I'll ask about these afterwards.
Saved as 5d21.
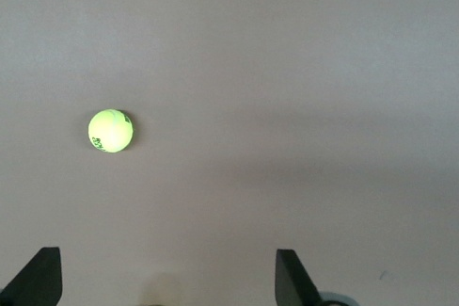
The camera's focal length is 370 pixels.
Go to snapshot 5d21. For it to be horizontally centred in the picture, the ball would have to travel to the right.
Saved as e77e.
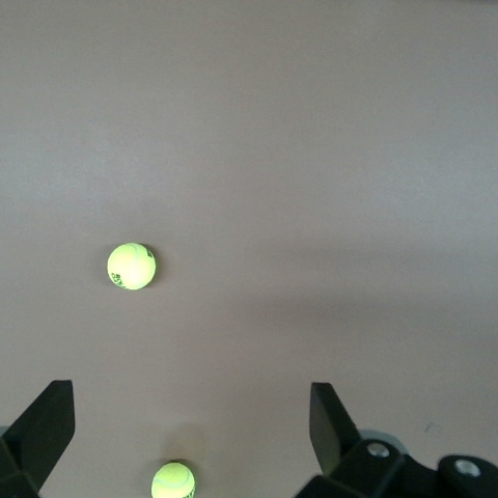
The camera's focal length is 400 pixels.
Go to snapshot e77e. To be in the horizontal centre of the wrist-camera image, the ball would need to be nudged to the right.
